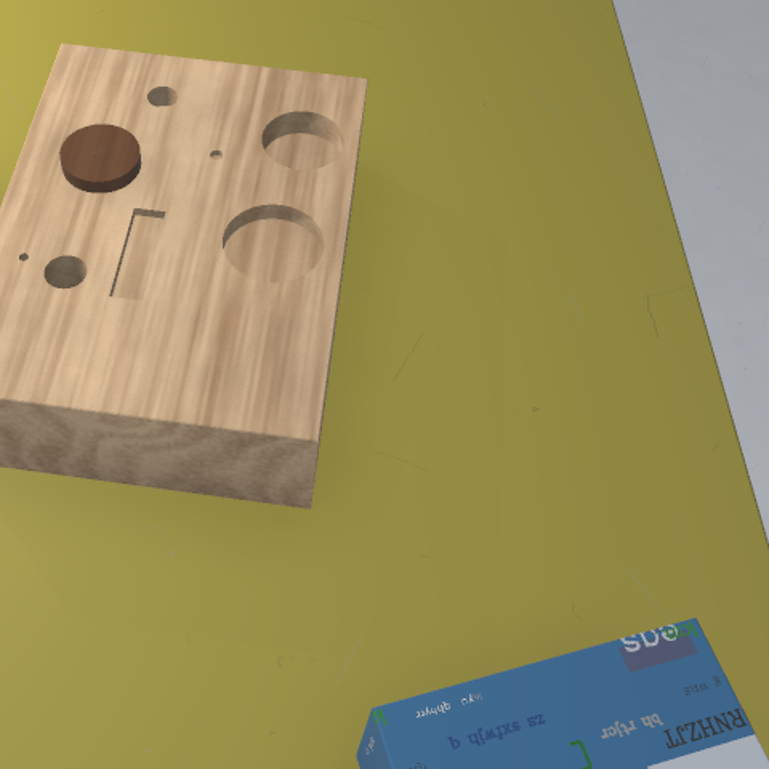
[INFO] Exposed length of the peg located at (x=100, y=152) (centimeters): 0.7
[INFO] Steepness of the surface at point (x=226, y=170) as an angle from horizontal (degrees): 0
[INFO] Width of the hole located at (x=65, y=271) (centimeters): 1.8
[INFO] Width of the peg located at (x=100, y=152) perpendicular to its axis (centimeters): 3.6
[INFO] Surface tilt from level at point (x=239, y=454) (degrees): 90
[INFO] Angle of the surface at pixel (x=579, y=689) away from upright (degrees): 90
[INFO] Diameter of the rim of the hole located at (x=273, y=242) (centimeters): 4.4
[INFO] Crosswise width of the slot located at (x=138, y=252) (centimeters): 1.4
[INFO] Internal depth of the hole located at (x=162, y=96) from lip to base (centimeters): 1.2
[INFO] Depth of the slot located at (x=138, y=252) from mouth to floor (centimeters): 0.5
